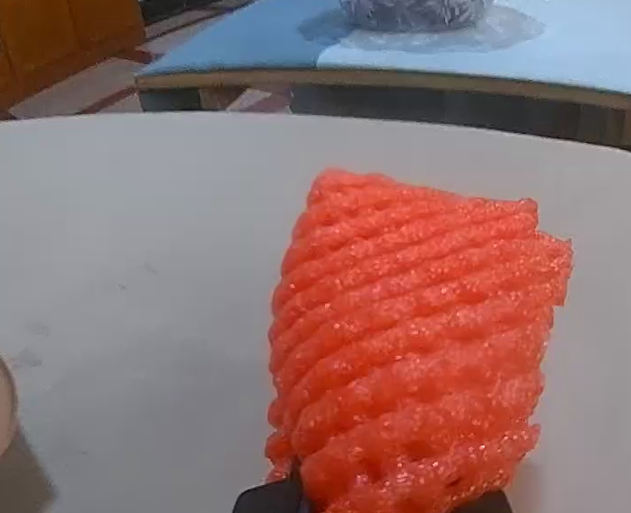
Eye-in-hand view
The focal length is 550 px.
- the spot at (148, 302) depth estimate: 9.9 in
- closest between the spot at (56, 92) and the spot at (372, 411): The spot at (372, 411)
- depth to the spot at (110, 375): 8.6 in
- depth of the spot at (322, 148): 13.6 in
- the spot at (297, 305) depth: 4.5 in
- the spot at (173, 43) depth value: 104.5 in
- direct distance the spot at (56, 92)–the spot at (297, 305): 107.2 in
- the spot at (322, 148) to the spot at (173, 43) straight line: 103.9 in
